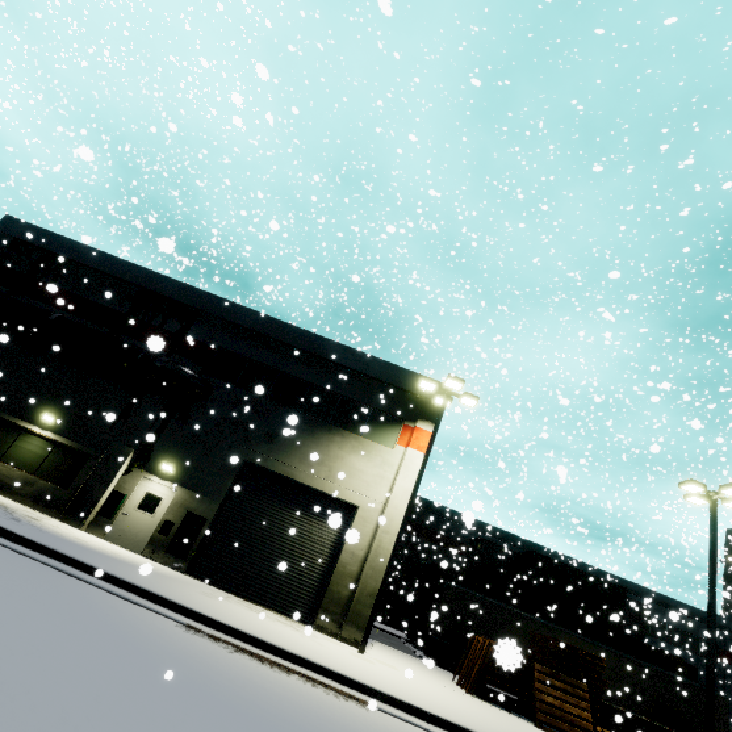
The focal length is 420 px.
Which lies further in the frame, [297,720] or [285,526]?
[285,526]

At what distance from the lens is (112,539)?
15.4 metres

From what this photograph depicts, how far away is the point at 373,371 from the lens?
19071 mm

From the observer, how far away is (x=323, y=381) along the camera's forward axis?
18.9 metres

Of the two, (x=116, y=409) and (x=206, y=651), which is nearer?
(x=206, y=651)

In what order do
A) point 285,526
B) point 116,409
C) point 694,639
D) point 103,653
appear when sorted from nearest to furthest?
point 103,653 → point 285,526 → point 116,409 → point 694,639

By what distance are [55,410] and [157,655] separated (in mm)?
14811

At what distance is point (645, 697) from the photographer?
19.5m

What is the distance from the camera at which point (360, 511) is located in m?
16.4

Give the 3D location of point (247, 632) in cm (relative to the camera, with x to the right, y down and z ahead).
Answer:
(-257, 589, 898)

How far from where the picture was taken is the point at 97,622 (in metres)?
6.68

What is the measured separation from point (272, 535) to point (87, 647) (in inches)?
431

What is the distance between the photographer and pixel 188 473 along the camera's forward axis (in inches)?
656

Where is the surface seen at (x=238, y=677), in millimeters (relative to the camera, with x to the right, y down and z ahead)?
(-2092, 5176, 6732)

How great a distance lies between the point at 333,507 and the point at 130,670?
11666 mm

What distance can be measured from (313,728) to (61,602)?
463 centimetres

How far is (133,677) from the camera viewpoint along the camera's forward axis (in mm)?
5153

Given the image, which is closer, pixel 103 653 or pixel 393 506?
pixel 103 653

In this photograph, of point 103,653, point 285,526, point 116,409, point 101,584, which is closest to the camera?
point 103,653

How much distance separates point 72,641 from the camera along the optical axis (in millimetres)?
5507

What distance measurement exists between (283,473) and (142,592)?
7.90 m

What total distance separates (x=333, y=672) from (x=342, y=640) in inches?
245

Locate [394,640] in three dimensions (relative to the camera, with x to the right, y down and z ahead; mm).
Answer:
(1787, 16718, 24438)
